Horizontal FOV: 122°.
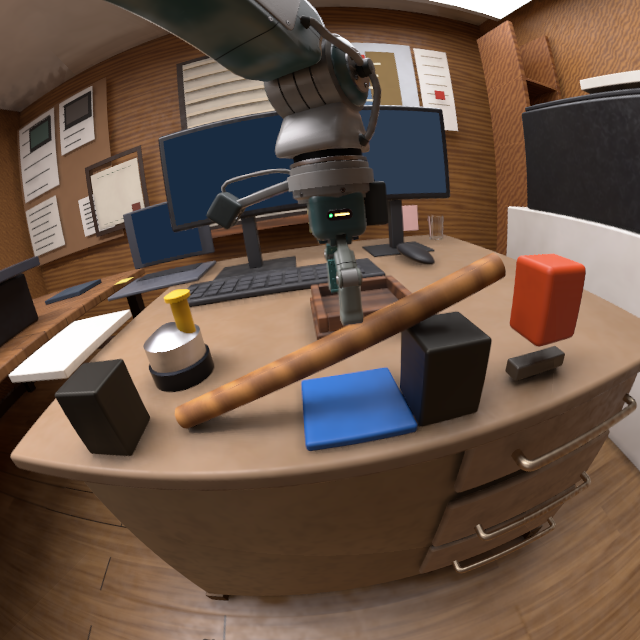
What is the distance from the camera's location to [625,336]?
330 millimetres

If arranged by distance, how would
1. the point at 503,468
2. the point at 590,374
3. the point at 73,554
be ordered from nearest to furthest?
the point at 590,374
the point at 503,468
the point at 73,554

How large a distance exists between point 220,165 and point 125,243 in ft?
6.272

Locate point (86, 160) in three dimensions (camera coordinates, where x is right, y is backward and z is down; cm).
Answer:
(-195.7, -172.2, -133.7)

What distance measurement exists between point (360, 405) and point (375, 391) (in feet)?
0.093

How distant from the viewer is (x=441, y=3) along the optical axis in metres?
1.218

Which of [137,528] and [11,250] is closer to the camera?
[137,528]

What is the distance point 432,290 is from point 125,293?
1.066 m

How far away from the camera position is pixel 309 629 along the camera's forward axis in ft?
1.647

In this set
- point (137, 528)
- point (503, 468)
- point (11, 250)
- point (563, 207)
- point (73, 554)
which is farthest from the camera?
point (11, 250)

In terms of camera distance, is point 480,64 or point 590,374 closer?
point 590,374

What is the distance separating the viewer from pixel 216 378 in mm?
403

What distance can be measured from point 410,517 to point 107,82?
3.293 meters

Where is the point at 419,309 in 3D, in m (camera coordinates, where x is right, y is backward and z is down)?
(0.091, -0.263, -0.010)

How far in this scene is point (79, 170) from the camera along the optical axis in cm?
174.3

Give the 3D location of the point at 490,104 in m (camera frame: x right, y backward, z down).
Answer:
(1.243, -1.539, -1.571)

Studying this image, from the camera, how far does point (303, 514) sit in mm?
378

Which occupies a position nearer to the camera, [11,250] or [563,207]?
[563,207]

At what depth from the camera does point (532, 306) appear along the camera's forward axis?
26.1 centimetres

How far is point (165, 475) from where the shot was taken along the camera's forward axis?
24.6 centimetres

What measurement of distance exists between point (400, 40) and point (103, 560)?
366.2 centimetres

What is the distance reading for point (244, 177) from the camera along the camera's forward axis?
0.221 metres

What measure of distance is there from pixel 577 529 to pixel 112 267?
11.124ft
